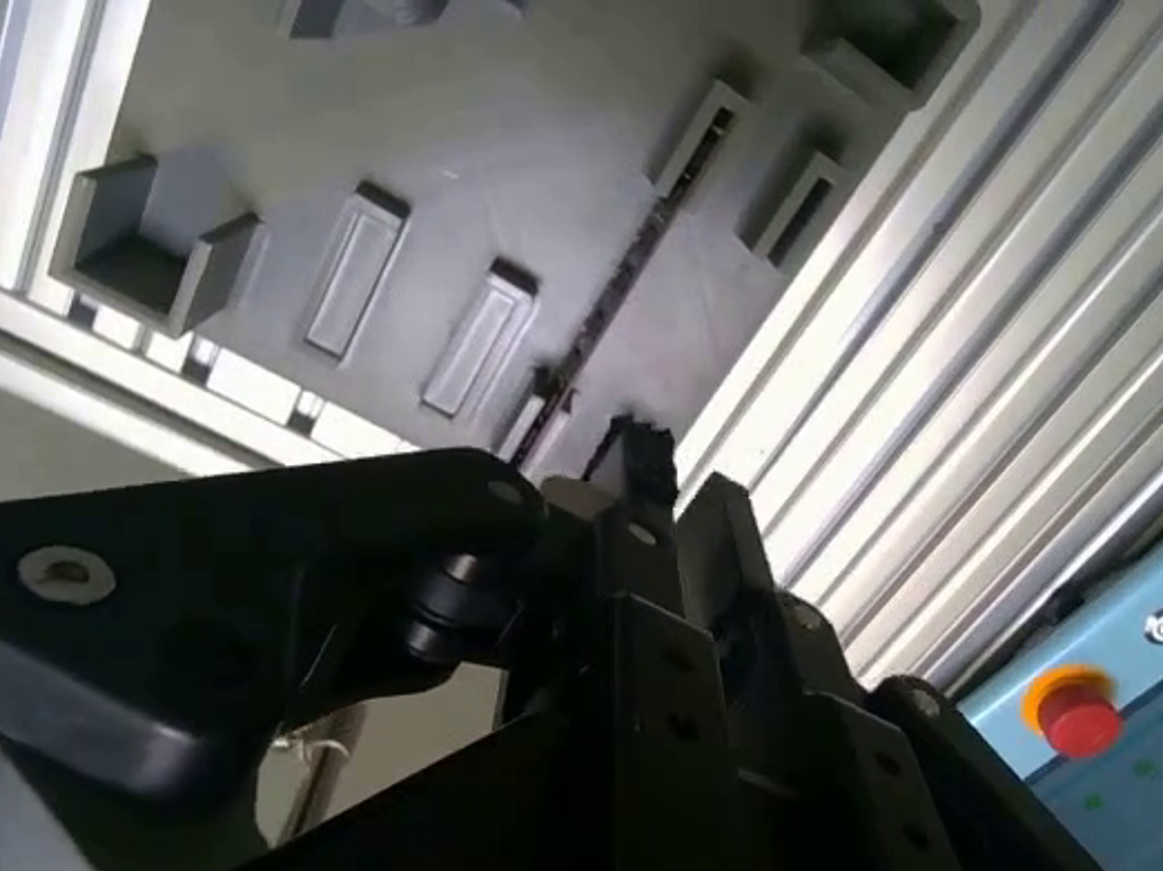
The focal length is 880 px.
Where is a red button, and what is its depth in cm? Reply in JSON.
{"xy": [1079, 722], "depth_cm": 34.2}
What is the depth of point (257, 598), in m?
0.077
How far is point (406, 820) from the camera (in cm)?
6.9
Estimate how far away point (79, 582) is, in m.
0.070
